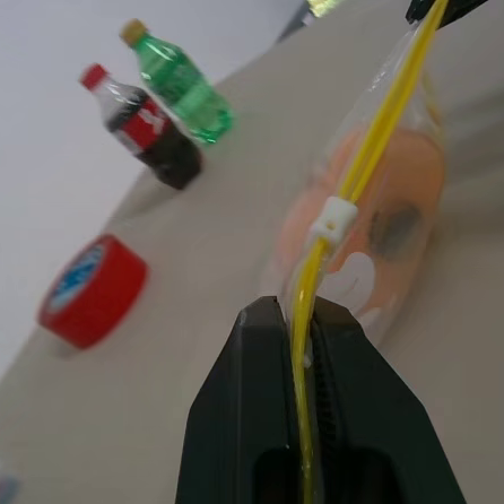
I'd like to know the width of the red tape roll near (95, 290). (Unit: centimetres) 9.7
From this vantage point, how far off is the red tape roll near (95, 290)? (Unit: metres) 0.385
